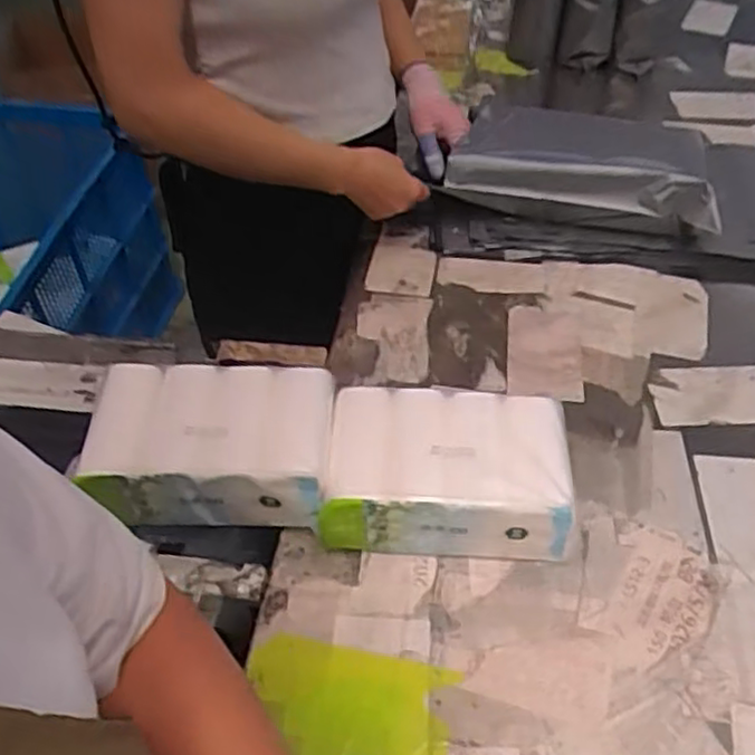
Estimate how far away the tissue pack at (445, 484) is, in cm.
70.1
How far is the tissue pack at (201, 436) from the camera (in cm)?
70.9
